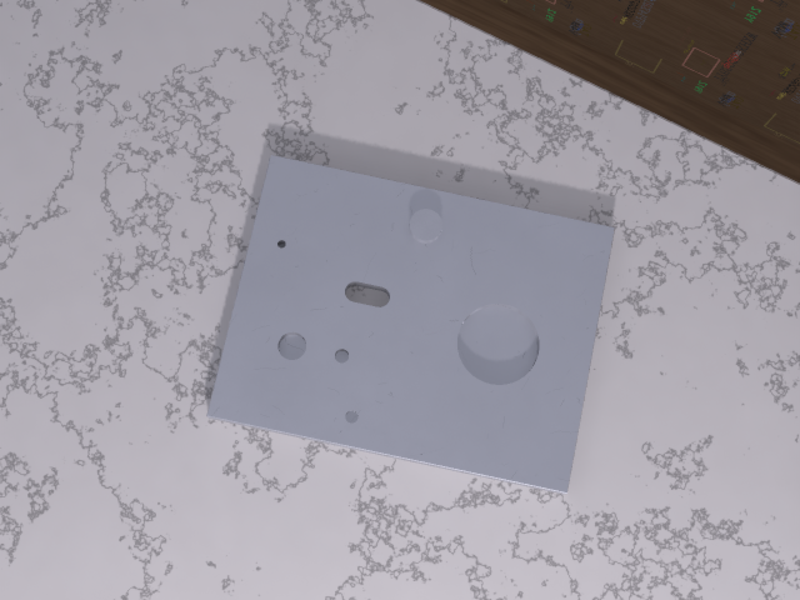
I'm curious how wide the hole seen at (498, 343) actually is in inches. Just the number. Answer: 1.8
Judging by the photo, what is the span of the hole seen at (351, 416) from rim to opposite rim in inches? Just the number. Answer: 0.3
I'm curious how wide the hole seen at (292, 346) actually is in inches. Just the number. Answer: 0.6
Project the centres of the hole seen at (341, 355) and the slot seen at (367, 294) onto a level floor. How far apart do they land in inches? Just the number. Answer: 1.5
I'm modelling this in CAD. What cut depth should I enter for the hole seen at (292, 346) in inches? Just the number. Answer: 0.3
